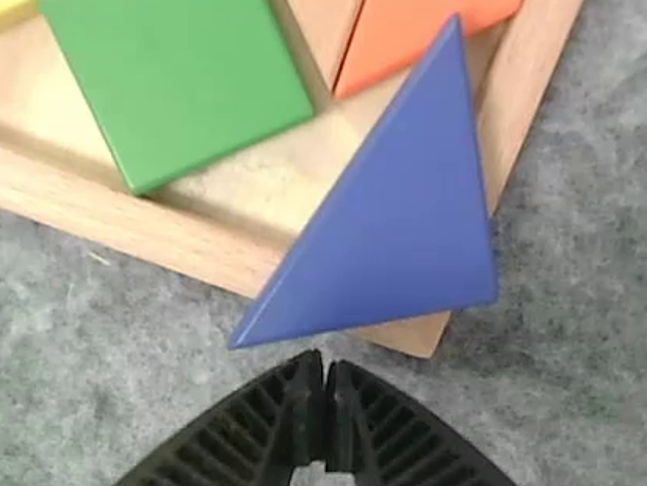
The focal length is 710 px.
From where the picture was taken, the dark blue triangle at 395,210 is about 0.118 m away.
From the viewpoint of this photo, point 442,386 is 0.143 m away.
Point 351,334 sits 0.141 m from the camera.
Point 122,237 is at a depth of 0.130 m.
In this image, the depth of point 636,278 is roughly 0.138 m.
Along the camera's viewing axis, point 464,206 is 0.118 m out.
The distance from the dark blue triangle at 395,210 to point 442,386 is 0.044 m.
